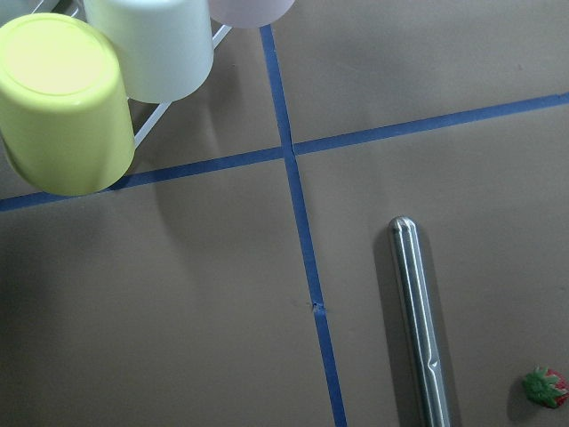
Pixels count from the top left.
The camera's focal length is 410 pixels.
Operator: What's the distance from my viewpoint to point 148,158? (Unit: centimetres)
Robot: 34.3 cm.
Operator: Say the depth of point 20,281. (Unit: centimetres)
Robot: 34.2 cm.
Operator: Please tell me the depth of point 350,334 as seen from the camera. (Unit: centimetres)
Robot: 34.5 cm.
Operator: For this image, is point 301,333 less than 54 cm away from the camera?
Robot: Yes.
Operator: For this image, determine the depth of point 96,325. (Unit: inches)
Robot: 13.5 in.
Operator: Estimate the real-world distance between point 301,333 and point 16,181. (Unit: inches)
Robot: 10.6 in.
